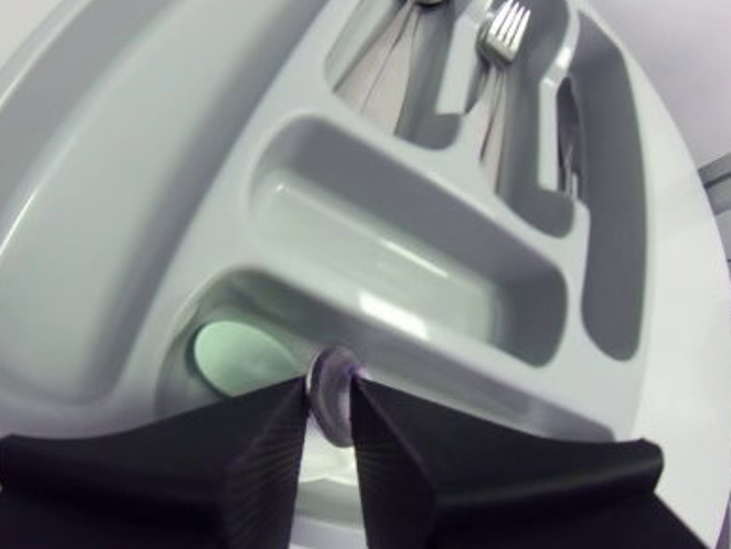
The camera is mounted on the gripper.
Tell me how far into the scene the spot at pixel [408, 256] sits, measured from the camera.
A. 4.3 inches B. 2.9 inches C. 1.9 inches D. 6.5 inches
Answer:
D
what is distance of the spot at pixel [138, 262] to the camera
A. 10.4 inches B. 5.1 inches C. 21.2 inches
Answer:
B
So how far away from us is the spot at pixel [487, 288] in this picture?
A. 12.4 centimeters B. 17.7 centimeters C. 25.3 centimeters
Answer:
B
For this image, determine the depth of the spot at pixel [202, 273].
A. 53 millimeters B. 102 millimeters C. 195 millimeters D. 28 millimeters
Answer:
B
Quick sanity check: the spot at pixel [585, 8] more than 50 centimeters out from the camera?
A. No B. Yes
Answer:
A
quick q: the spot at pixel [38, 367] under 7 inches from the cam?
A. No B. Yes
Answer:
B
